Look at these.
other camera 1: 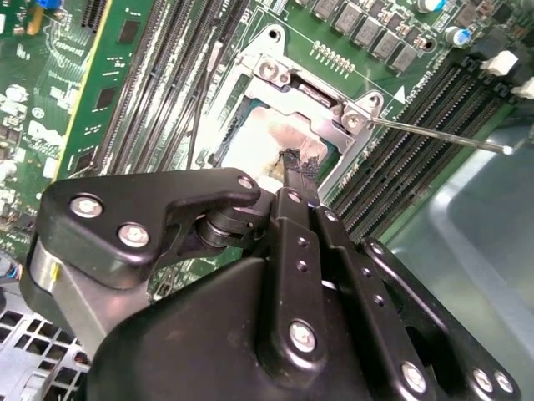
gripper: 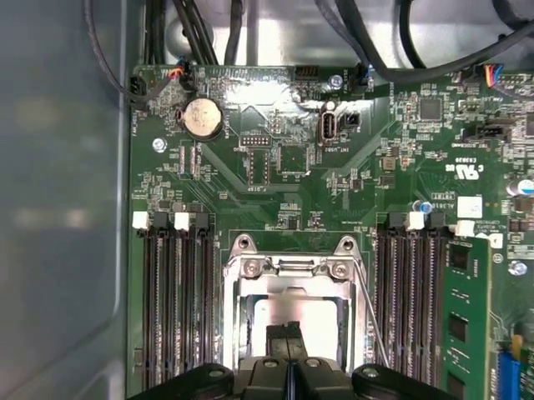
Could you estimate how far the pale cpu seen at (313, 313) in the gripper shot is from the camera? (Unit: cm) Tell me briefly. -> 17.0 cm or so.
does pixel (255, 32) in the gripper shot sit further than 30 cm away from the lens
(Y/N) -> N
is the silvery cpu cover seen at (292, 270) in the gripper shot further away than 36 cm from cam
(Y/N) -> N
